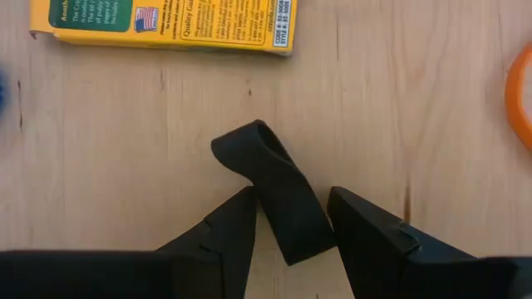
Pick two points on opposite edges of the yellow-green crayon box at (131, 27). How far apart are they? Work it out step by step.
Real size ≈ 10.2 cm
Edges: (31, 27), (294, 27)
Size in pixels = 294 - 31 = 263 px
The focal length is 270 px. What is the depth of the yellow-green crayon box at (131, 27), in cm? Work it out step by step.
Depth = focal length * real size / size in pixels = 270 * 10.2 / 263 = 10.5 cm
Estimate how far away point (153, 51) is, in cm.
11.2
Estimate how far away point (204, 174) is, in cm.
10.9
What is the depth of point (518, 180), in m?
0.103
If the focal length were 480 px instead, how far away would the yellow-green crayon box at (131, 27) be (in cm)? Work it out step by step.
Depth = focal length * real size / size in pixels = 480 * 10.2 / 263 = 18.6 cm
